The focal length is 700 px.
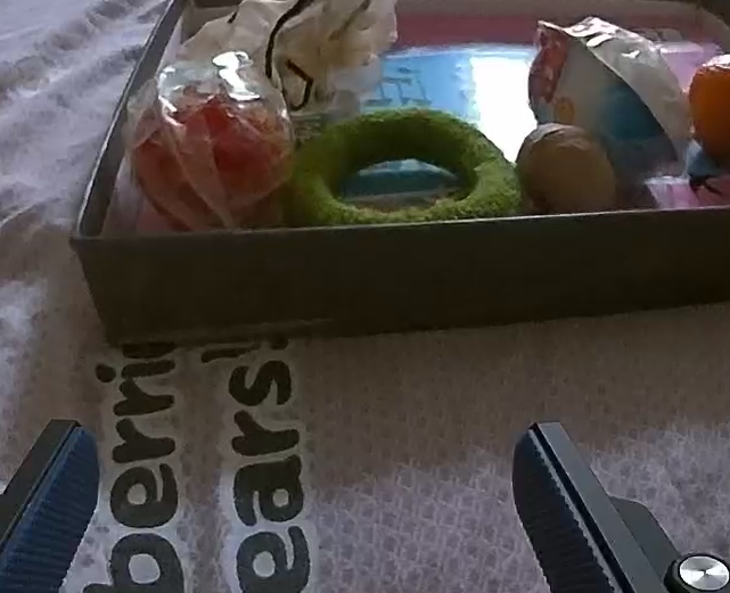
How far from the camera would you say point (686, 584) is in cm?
7.4

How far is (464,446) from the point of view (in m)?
0.165

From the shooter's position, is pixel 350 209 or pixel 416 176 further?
pixel 416 176

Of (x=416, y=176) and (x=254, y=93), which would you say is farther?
(x=416, y=176)

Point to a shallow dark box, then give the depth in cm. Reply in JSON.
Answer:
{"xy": [506, 263], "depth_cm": 18.3}

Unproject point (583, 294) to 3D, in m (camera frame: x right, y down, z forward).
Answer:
(0.062, 0.000, 0.192)

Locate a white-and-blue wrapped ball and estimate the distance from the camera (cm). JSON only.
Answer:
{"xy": [608, 92], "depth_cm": 20.9}

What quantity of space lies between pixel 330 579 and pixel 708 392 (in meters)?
0.110

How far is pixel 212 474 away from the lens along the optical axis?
16.0 centimetres

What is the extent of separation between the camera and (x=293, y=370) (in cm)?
18.5

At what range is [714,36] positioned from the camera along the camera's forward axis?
33.9 centimetres

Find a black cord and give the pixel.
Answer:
[289, 21]

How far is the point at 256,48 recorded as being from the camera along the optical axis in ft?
0.714

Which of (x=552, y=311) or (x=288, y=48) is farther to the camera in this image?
(x=288, y=48)

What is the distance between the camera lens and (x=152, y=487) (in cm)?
15.7

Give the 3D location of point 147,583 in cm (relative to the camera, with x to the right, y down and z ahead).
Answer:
(-4.6, 6.3, 13.8)

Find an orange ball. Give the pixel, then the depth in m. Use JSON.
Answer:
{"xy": [722, 104], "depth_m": 0.237}

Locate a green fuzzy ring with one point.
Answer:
[415,172]

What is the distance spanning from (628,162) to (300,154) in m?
0.106

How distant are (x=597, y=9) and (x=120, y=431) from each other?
13.08 inches

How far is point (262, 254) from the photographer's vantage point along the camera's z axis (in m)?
0.176

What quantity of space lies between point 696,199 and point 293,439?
0.166 meters
